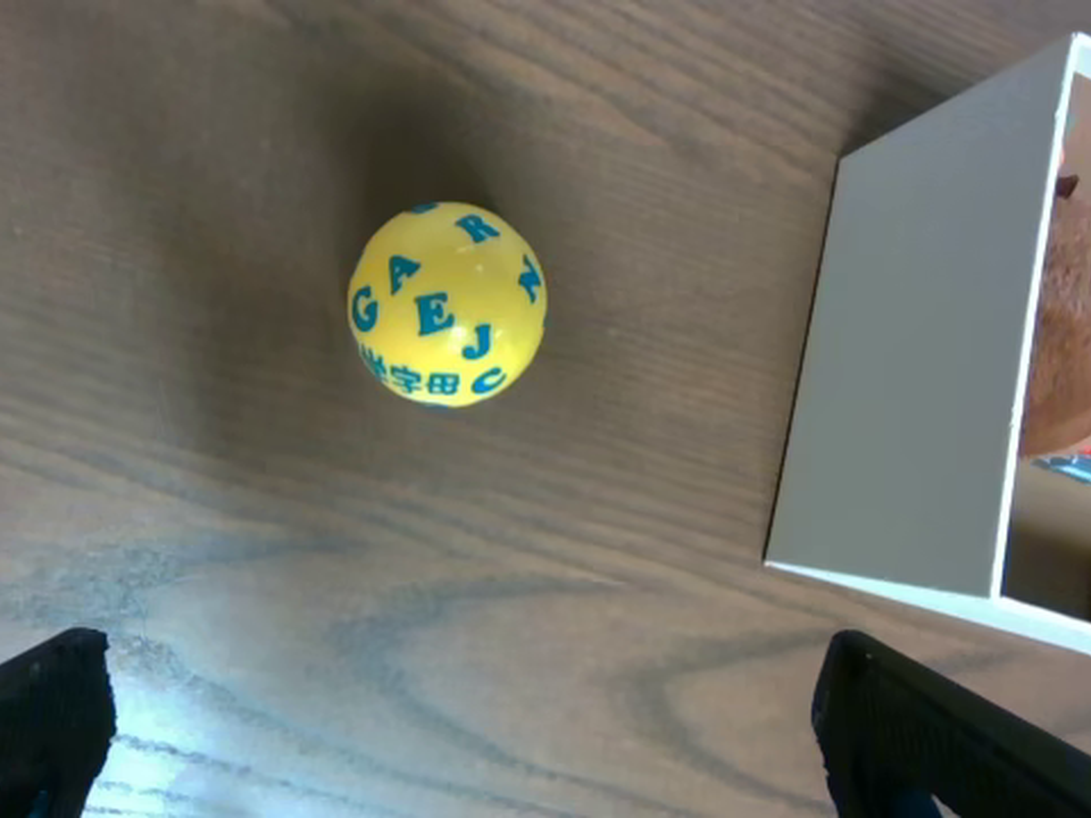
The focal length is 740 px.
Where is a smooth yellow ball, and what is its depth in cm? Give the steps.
Location: (444, 294)
Opposite edges: (447, 203), (447, 405)
Size in pixels = 405 − 203 = 202 px
Actual size ≈ 6.2 cm
Depth = focal length × actual size / size in pixels = 740 × 6.2 / 202 = 22.7 cm
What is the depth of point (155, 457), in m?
0.251
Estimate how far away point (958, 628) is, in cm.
32.9
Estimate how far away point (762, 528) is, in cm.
30.8
